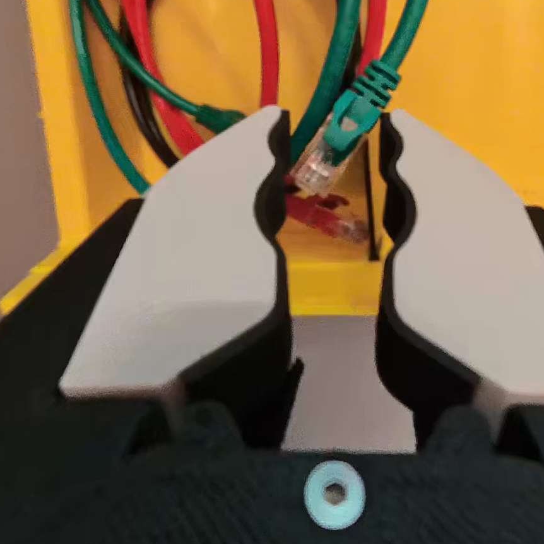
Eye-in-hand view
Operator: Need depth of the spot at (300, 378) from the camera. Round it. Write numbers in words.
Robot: Twelve inches
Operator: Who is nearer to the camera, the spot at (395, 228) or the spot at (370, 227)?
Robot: The spot at (395, 228)
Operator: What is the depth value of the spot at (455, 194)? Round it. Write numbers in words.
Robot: Four inches
